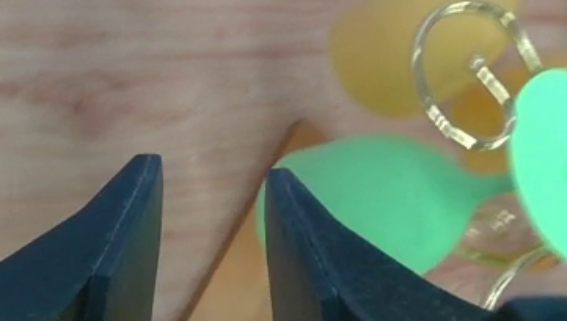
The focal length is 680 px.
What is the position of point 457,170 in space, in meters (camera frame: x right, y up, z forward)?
(0.076, -0.004, 0.313)

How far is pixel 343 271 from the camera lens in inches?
3.48

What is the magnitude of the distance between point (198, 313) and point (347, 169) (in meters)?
0.216

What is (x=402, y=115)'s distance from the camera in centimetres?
40.0

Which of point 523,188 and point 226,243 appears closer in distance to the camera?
point 523,188

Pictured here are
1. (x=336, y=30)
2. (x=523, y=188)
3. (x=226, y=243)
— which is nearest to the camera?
(x=523, y=188)

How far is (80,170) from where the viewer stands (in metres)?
0.496

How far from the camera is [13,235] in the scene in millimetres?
465

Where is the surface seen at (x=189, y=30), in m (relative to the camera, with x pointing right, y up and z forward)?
(-0.081, 0.110, 0.563)

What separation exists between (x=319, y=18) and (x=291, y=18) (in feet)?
0.100

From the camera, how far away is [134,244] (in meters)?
0.102

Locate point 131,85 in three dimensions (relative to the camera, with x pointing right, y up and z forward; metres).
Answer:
(-0.122, 0.059, 0.529)

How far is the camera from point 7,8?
1.621ft

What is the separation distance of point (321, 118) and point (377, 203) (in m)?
0.291

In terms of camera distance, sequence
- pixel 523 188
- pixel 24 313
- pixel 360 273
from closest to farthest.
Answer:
pixel 24 313
pixel 360 273
pixel 523 188

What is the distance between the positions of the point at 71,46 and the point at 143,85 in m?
0.065

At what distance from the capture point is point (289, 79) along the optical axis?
60.0cm

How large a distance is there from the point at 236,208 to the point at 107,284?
1.537 ft

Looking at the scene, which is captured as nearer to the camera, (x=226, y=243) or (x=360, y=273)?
(x=360, y=273)

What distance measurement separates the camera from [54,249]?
0.091m

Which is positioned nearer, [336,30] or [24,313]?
[24,313]

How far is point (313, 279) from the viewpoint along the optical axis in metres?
0.086
